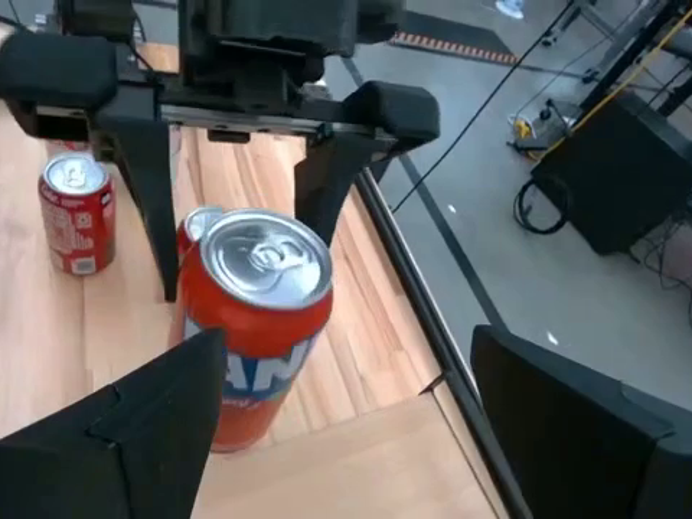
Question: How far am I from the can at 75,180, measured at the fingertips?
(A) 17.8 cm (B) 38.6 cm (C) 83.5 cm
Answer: (B)

